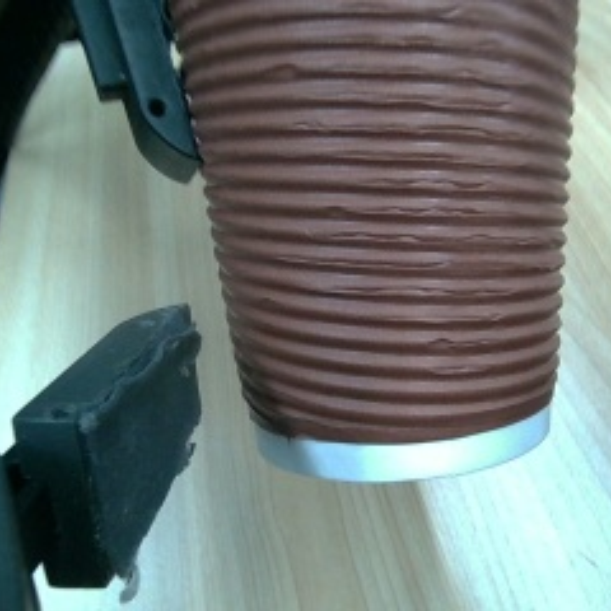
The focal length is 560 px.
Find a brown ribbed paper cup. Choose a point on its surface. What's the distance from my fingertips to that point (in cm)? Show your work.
Where the fingertips would meet: at (408, 337), depth ≈ 11.2 cm
Brown ribbed paper cup: at (383, 108), depth ≈ 8.4 cm
Ahead = object depth - fingertip depth = 8.4 - 11.2 = -2.8 cm
Right of the fingertips ≈ -0.6 cm
Down from the fingertips ≈ -3.6 cm
Straight-line distance = √(ahead² + right² + down²) = √((-2.8)² + (-0.6)² + (-3.6)²) = 4.6 cm
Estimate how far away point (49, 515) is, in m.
0.065
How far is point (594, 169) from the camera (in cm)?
28.2
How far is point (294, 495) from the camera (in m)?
0.190
